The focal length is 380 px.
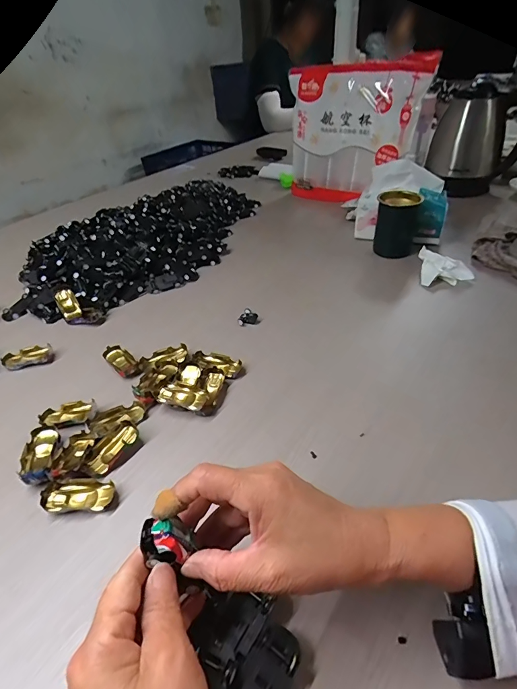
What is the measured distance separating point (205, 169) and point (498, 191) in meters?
0.834

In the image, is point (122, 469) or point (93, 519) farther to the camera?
point (122, 469)

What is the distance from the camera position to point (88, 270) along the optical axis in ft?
2.118

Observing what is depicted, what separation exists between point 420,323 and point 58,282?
23.72 inches

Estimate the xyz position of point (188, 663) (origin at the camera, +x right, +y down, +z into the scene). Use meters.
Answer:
(-0.035, 0.160, 0.191)

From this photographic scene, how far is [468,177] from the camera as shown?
0.870 metres

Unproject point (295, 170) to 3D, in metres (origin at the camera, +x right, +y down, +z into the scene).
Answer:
(0.098, -0.464, 1.015)

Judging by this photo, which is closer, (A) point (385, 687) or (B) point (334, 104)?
(A) point (385, 687)

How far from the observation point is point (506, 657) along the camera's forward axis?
23.0 centimetres

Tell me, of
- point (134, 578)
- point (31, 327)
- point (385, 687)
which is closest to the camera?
point (134, 578)

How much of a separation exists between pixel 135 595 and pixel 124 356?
1.141 feet

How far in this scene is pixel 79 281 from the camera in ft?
2.108

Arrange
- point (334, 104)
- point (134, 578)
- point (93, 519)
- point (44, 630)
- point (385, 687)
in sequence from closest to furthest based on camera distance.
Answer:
point (134, 578) < point (385, 687) < point (44, 630) < point (93, 519) < point (334, 104)

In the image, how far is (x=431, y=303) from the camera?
62.5cm

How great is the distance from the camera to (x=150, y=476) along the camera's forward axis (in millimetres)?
381

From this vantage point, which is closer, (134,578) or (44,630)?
(134,578)

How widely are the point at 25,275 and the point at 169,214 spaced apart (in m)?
0.291

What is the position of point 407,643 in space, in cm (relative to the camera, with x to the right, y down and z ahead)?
(10.5, 21.1, 26.9)

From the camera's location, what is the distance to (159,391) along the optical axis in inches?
17.76

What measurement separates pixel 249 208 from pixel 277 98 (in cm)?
107.1

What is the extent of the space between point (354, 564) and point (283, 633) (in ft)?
0.298

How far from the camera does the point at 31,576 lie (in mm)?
319

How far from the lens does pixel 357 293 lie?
2.162ft
